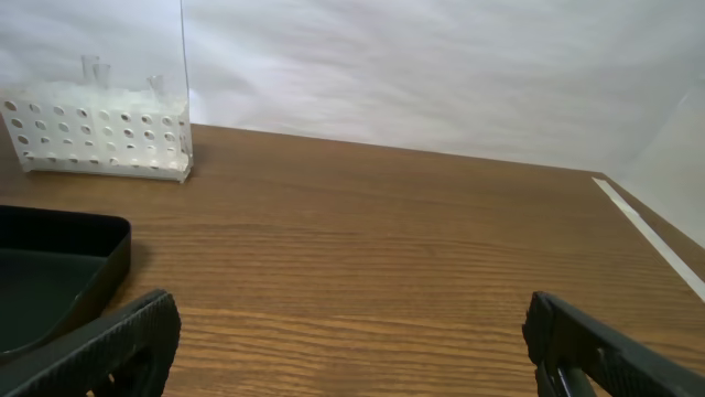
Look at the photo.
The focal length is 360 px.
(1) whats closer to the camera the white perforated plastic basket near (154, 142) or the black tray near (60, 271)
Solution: The black tray
